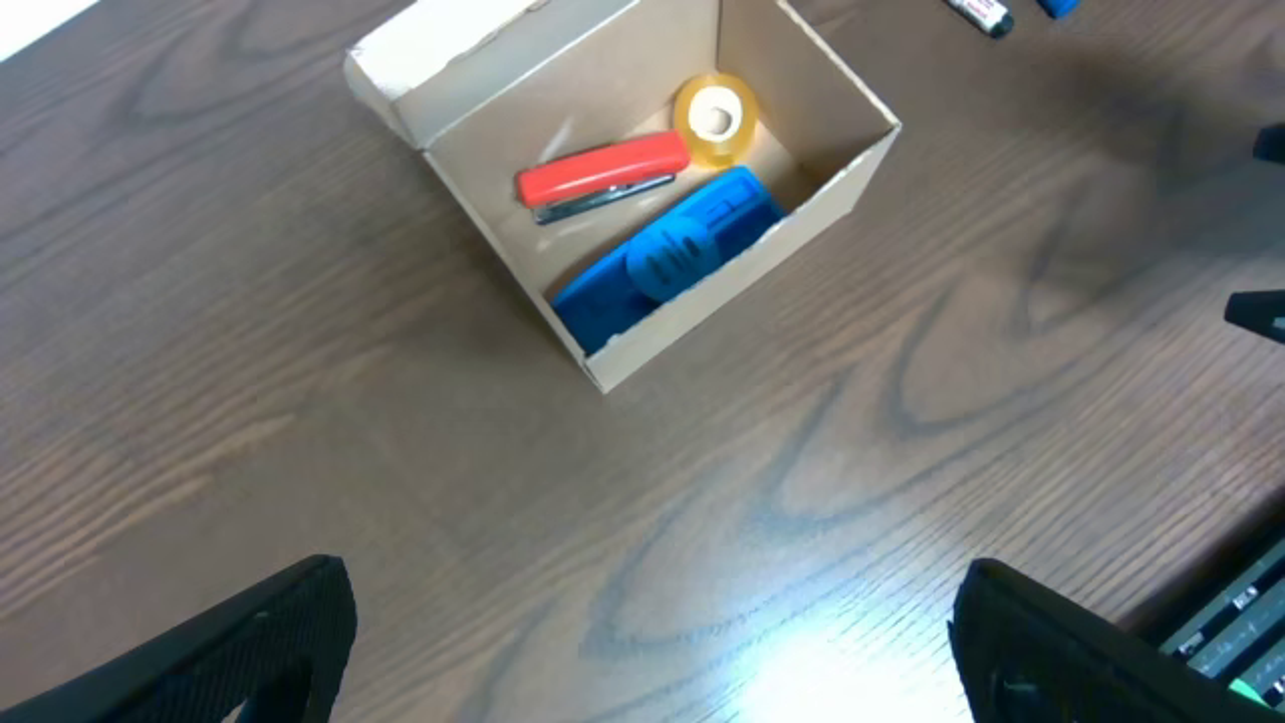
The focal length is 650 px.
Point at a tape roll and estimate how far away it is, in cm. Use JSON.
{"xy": [715, 109], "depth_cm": 40.5}
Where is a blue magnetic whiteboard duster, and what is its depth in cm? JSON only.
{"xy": [711, 227], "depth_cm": 37.6}
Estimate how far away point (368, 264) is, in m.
0.413
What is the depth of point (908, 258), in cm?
39.5
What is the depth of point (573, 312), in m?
0.373
